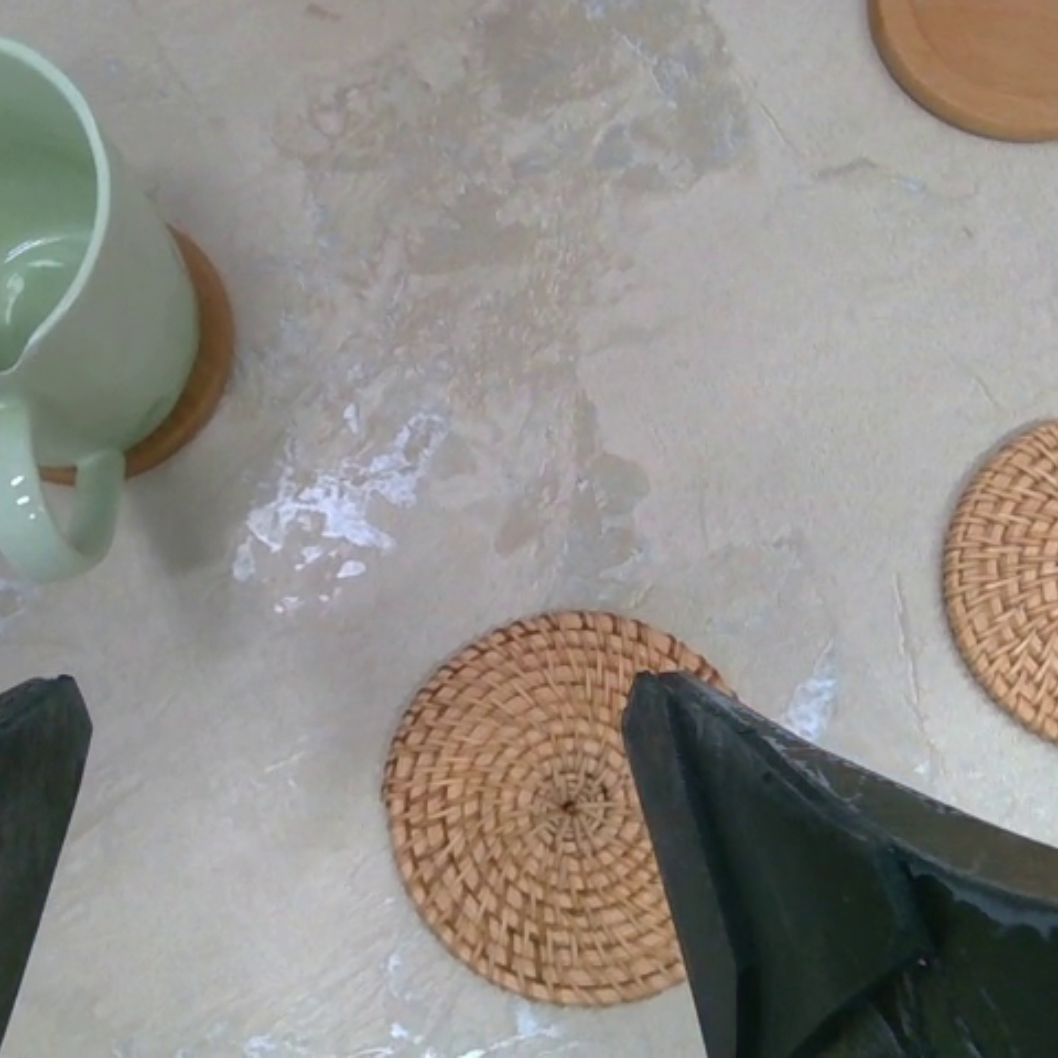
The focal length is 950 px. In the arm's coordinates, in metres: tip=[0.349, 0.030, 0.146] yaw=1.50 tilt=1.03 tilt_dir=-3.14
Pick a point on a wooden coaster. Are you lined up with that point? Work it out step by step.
Wooden coaster: pixel (1028, 67)
Spot straight below the gripper: (431, 709)
Error right in the image: about 0.180 m
Error up in the image: about 0.190 m
Image right, in the arm's axes = (cos(yaw), sin(yaw)) = (cos(1.50), sin(1.50)) = (0.071, 0.997)
Image up, in the arm's axes = (-sin(yaw), cos(yaw)) = (-0.997, 0.071)
Move = error right * image right + error up * image up = 0.180 * (0.071, 0.997) + 0.190 * (-0.997, 0.071) = (-0.177, 0.193) m
Target = tip + move = (0.349, 0.030) + (-0.177, 0.193) = (0.172, 0.223) m
Distance to move = sqrt((-0.177)^2 + 0.193^2) = 0.262 m
Lined up (within 0.02 m)? 0.262 >= 0.02, so no
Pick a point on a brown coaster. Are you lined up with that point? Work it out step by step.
Brown coaster: pixel (203, 391)
Spot straight below the gripper: (431, 709)
Error right in the image: about -0.069 m
Error up in the image: about 0.095 m
Image right, in the arm's axes = (cos(yaw), sin(yaw)) = (cos(1.50), sin(1.50)) = (0.071, 0.997)
Image up, in the arm's axes = (-sin(yaw), cos(yaw)) = (-0.997, 0.071)
Move = error right * image right + error up * image up = -0.069 * (0.071, 0.997) + 0.095 * (-0.997, 0.071) = (-0.100, -0.062) m
Target = tip + move = (0.349, 0.030) + (-0.100, -0.062) = (0.249, -0.032) m
Distance to move = sqrt((-0.100)^2 + (-0.062)^2) = 0.118 m
Lined up (within 0.02 m)? 0.118 >= 0.02, so no
